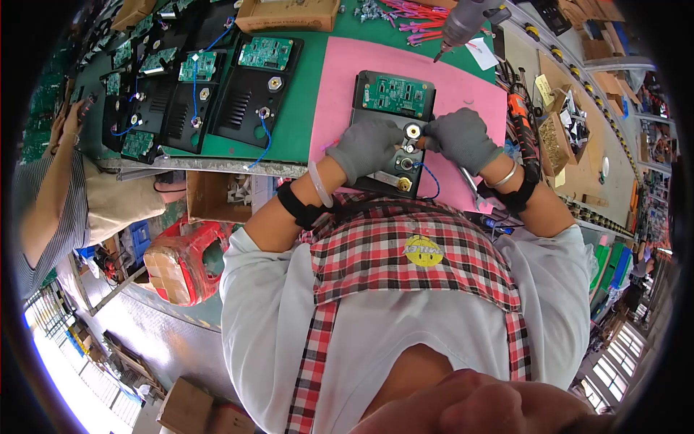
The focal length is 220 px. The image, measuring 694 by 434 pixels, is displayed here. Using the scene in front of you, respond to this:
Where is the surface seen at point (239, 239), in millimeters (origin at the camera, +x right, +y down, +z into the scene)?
(-151, 38, 278)

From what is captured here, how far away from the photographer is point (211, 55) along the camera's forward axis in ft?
0.865

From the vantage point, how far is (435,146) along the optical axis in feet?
0.962

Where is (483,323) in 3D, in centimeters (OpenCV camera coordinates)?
(12.2, 10.0, 15.5)

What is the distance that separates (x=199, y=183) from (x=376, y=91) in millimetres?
734

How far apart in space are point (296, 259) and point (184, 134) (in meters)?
0.332

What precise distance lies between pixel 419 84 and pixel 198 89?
385 mm

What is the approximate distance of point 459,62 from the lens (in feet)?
1.087

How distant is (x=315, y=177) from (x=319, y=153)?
86 millimetres

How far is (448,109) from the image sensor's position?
0.352 m

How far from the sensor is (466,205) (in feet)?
1.309

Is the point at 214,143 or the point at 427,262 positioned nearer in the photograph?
the point at 427,262

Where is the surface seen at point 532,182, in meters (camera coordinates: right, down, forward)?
(0.245, -0.040, 0.219)

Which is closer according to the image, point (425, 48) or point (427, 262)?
point (427, 262)

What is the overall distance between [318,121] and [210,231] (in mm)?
831

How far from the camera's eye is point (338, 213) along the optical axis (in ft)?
1.176

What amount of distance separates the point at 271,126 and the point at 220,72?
154 mm

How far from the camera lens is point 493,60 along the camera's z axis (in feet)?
1.065

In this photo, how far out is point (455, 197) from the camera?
0.386m

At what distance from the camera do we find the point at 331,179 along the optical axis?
0.286m

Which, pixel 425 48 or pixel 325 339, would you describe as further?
pixel 425 48
